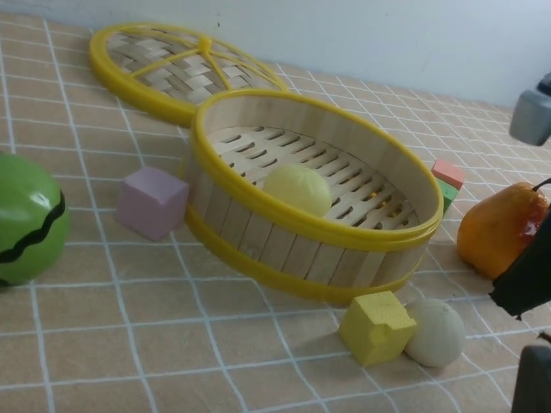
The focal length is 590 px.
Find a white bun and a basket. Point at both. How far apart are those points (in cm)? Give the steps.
White bun: pixel (437, 332), depth ~ 40.0 cm
Basket: pixel (312, 225), depth ~ 40.1 cm
Difference in the image plane ~ 11.2 cm
Depth difference = 40.1 - 40.0 = 0.1 cm
Distance = sqrt(difference in the image plane**2 + depth difference**2) = sqrt(11.2**2 + 0.1**2) = 11.2 cm
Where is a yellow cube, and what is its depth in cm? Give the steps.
Pixel: (376, 326)
Edges: (353, 298), (398, 356)
Apparent size = sqrt((398 - 353)**2 + (356 - 298)**2) = 73 px
True size ~ 5.2 cm
Depth = focal length * true size / apparent size = 590 * 5.2 / 73 = 42.0 cm
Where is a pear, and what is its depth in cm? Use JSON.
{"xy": [499, 227], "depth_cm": 52.4}
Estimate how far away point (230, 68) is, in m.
0.656
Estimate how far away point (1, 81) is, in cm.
51.4
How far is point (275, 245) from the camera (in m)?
0.414
